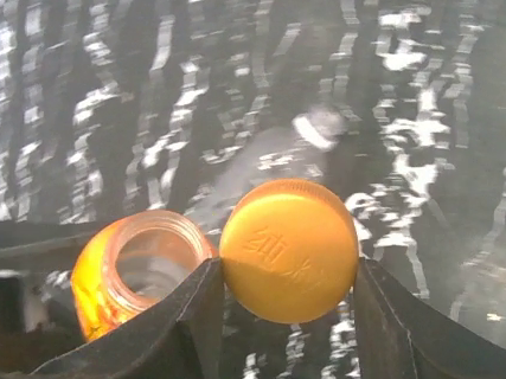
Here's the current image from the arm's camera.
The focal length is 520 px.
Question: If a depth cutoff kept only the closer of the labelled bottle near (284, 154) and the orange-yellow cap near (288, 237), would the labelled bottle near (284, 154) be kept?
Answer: no

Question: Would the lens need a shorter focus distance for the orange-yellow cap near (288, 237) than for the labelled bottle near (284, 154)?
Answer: yes

